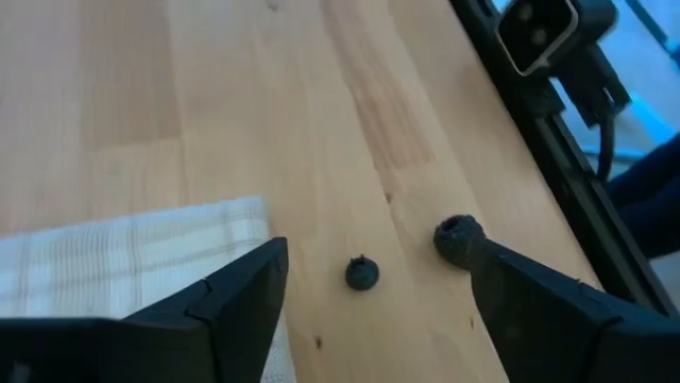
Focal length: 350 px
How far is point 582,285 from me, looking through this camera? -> The distance between the lens and point 582,285 is 0.073 m.
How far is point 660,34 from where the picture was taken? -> The z-distance from the camera to point 660,34 is 1.478 m.
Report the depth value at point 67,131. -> Point 67,131 sits 0.171 m from the camera.
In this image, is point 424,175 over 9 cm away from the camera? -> Yes
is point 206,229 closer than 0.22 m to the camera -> Yes
